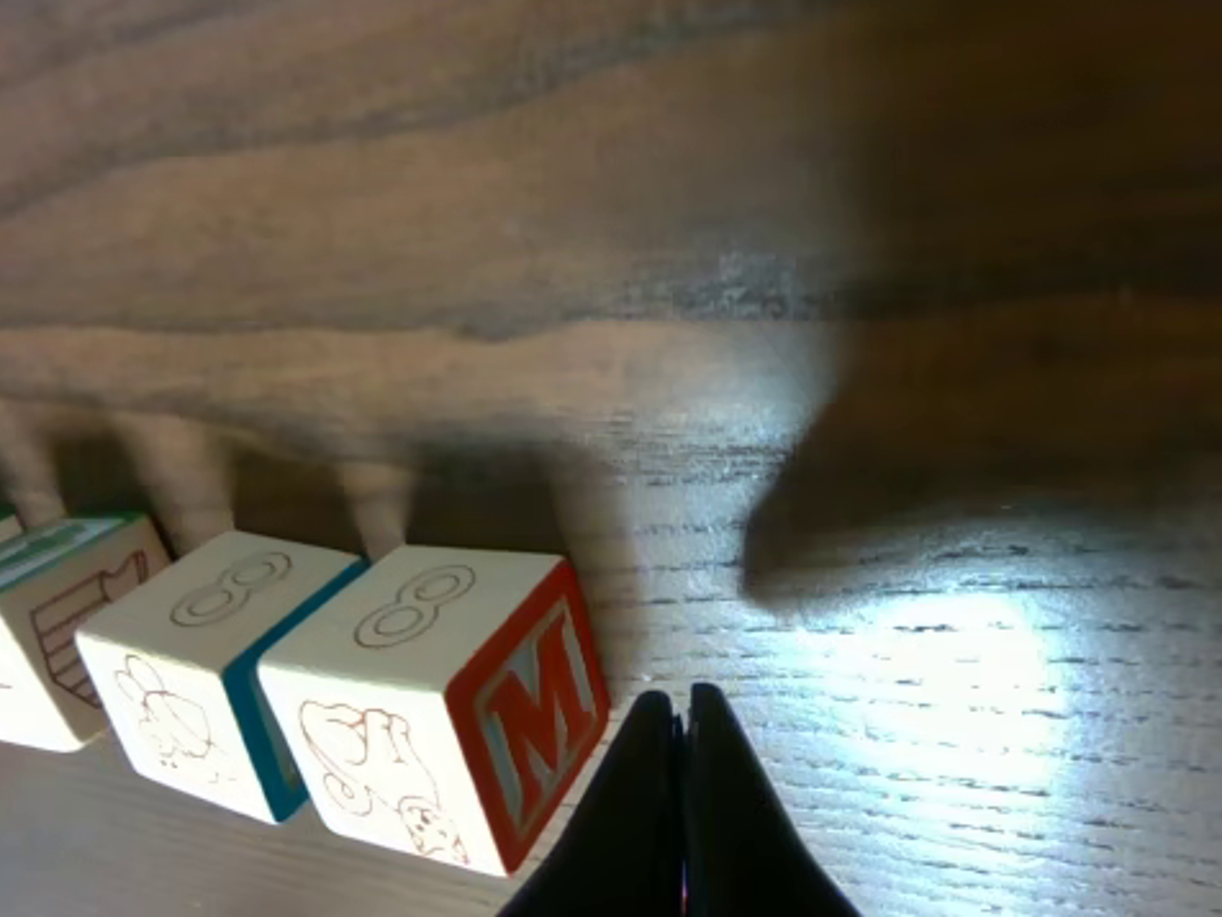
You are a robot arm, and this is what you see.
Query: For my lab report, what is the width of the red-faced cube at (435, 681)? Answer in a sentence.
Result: My estimate is 2 inches.
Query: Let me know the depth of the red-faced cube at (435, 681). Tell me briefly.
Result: 4 inches from the camera.
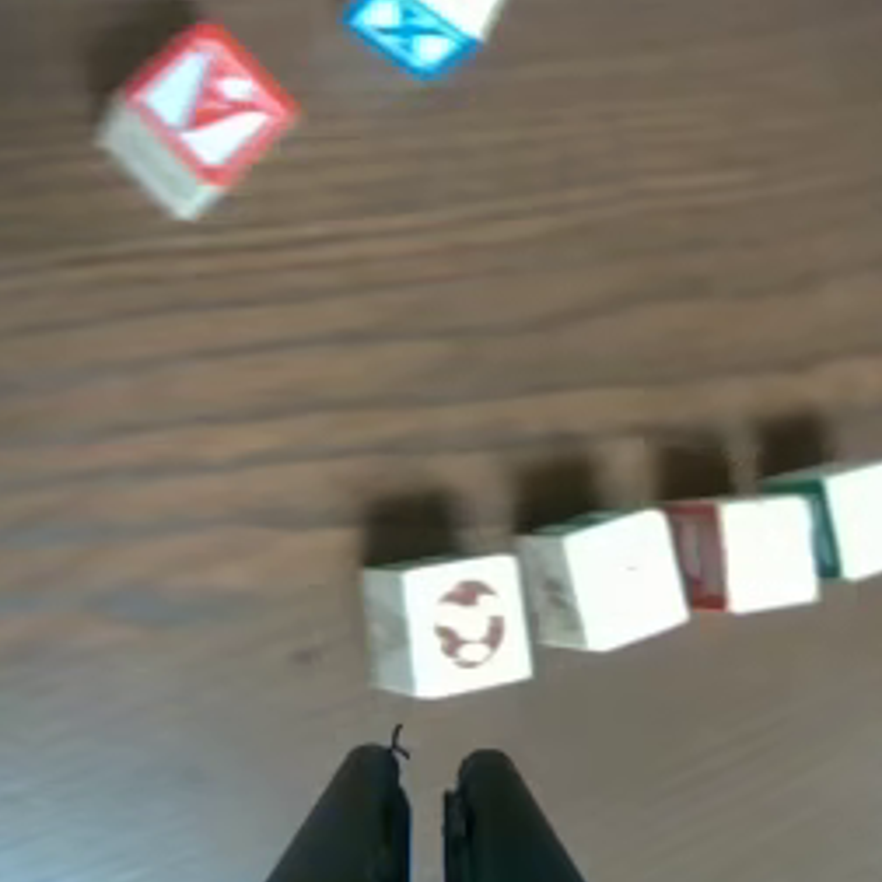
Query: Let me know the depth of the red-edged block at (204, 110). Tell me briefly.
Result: 10 inches from the camera.
